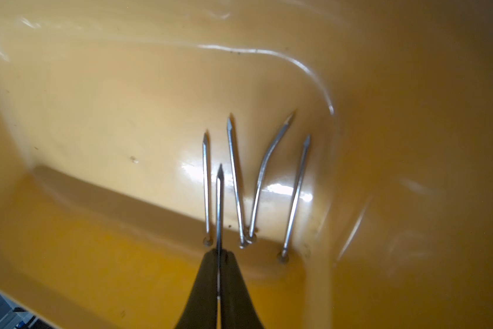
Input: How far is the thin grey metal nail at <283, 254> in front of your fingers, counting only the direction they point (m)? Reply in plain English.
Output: The along-axis distance from the fingertips to the thin grey metal nail at <283, 254> works out to 0.015 metres.
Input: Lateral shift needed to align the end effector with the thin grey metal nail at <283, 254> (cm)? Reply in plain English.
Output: In the left-right direction, the thin grey metal nail at <283, 254> is displaced from the claw by 3.5 centimetres right.
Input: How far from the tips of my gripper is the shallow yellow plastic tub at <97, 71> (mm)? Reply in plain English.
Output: The distance separating the shallow yellow plastic tub at <97, 71> from the fingertips is 110 millimetres.
